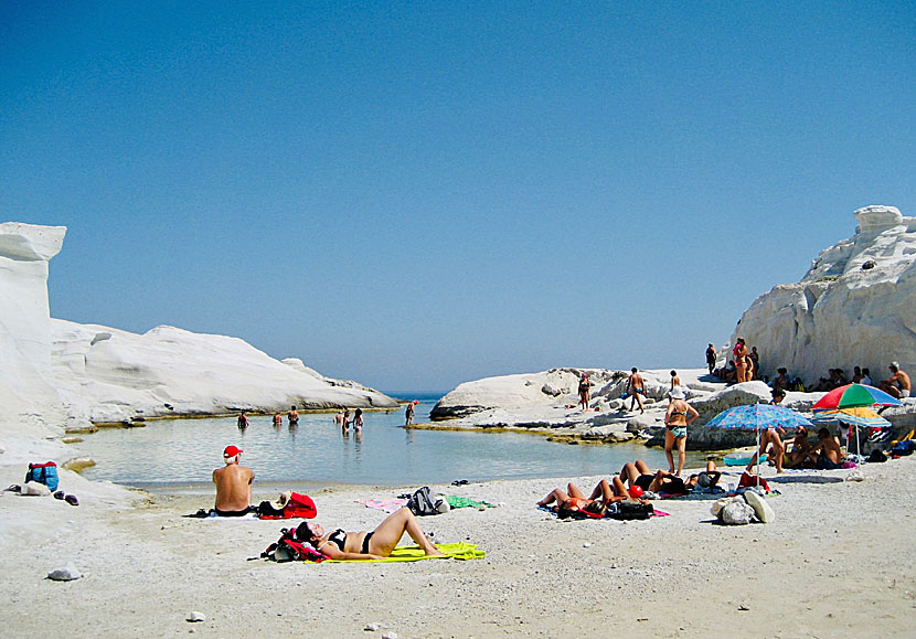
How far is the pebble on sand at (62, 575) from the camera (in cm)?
728.5
